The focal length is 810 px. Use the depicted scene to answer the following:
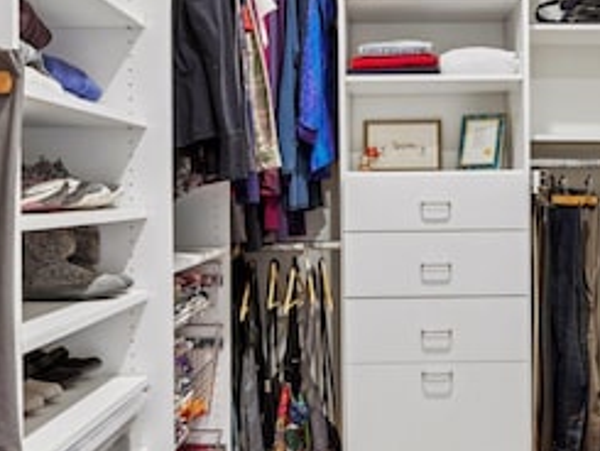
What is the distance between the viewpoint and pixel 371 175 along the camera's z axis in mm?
2638

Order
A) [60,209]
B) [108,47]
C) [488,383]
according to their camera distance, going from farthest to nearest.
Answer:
[488,383] > [108,47] > [60,209]

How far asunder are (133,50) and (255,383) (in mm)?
1417

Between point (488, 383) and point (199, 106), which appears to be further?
point (488, 383)

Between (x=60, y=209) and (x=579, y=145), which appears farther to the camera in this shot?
(x=579, y=145)

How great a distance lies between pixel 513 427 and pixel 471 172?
85 centimetres

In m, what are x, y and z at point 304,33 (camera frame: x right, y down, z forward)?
(0.02, -0.65, 2.71)

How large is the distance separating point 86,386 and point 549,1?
2035 millimetres

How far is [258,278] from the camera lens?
3.03m

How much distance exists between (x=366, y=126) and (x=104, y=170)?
1391 millimetres

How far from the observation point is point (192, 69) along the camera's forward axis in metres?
1.92

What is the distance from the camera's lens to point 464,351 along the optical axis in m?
2.64

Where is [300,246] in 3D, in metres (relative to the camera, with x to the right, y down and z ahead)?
(0.01, 0.07, 2.97)

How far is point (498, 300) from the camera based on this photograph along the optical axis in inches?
103

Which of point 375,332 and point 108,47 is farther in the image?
point 375,332

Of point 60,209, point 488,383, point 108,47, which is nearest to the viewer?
point 60,209

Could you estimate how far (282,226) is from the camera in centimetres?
281

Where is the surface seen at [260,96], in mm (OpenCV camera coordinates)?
(-101, -359, 2268)

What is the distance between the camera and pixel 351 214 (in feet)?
8.74

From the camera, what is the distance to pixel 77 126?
1763 mm

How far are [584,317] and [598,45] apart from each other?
1.02 m

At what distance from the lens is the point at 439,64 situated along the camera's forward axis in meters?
2.72

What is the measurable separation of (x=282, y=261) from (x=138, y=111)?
4.48 ft
